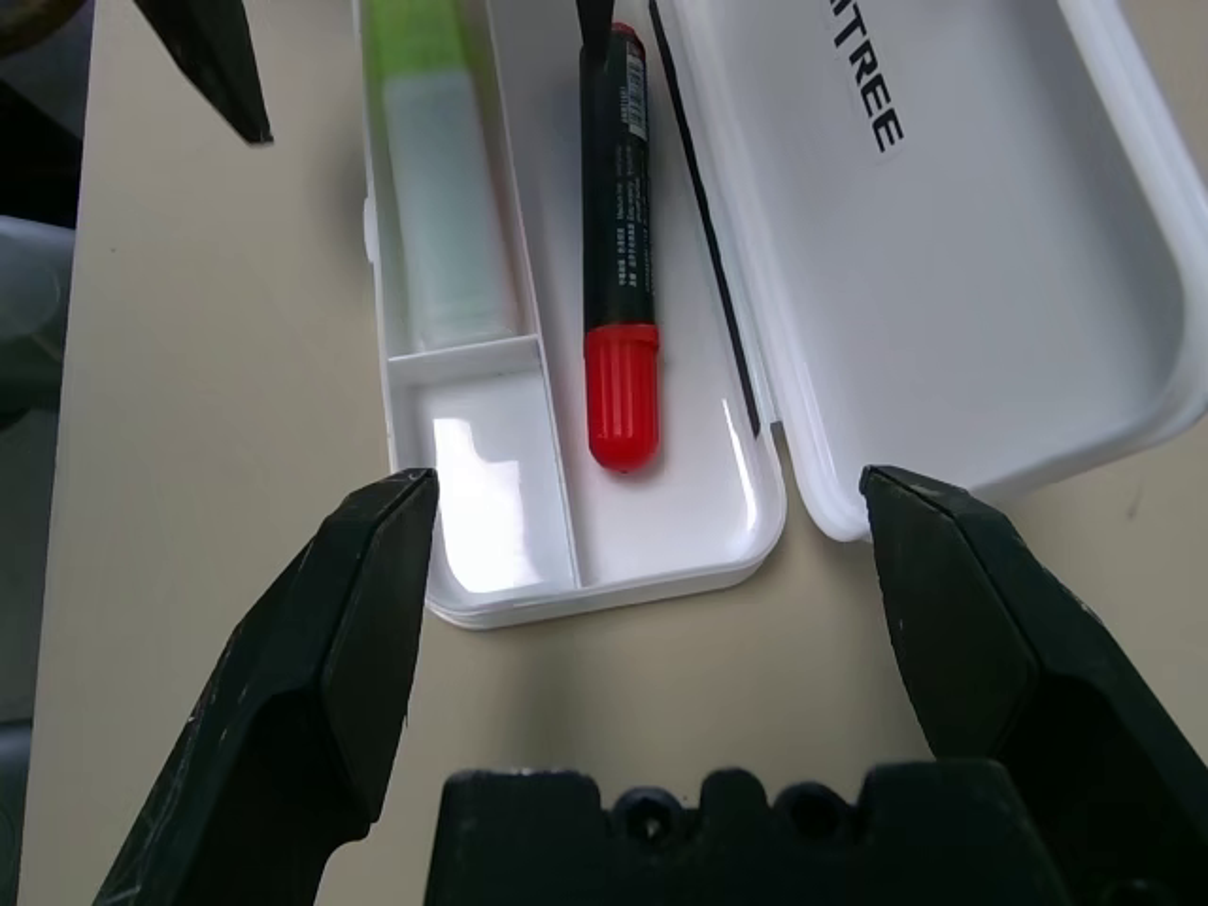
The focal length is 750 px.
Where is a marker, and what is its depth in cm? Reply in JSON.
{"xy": [620, 244], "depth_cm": 17.9}
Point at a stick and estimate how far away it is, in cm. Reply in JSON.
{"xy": [435, 191], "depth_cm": 19.4}
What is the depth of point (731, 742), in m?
0.156
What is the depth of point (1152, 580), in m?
0.165
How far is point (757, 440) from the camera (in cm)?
17.0
